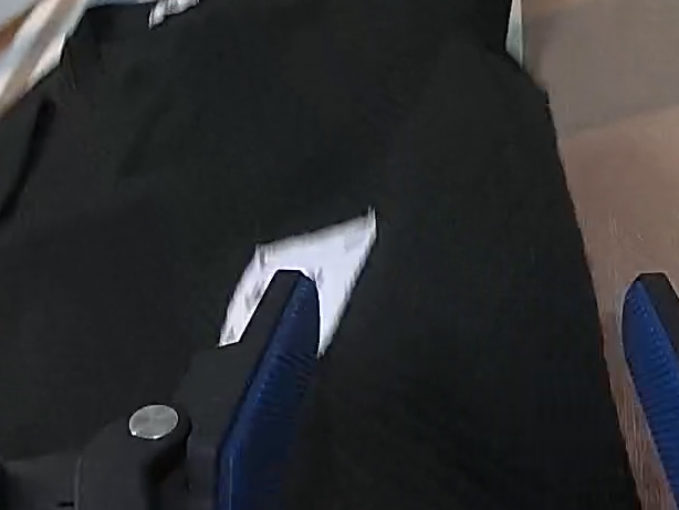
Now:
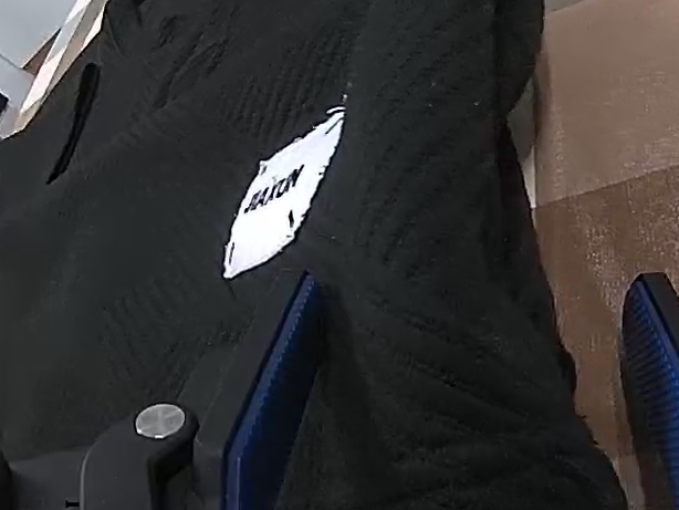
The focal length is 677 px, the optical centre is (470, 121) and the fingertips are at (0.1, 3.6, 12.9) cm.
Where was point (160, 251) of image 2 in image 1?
[142, 326]
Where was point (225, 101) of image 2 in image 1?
[209, 182]
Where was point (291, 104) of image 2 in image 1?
[285, 200]
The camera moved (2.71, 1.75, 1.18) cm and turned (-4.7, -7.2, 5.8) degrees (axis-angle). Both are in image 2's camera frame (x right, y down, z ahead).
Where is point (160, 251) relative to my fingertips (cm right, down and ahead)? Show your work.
Same point in image 1: (142, 326)
Lens distortion: too large to triangulate
Estimated depth ≈ 23.5 cm
Right of the camera ≈ -11.8 cm
Down from the camera ≈ 5.0 cm
Offset = (right, down, depth) − fingertips = (-11.8, 5.0, 23.5) − (0.1, 3.6, 12.9) = (-11.9, 1.4, 10.6) cm
Would the fingertips close on that exact spot? no
